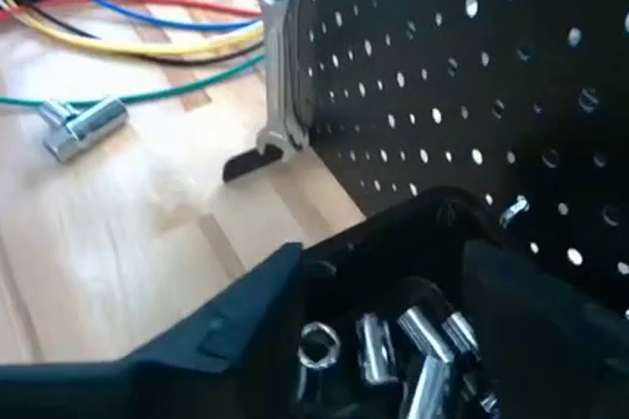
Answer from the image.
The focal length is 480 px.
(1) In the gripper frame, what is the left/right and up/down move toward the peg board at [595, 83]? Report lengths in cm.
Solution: Right: 5.5 centimeters; up: 3.5 centimeters.
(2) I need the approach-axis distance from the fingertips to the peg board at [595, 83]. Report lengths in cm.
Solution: 3.8 centimeters.
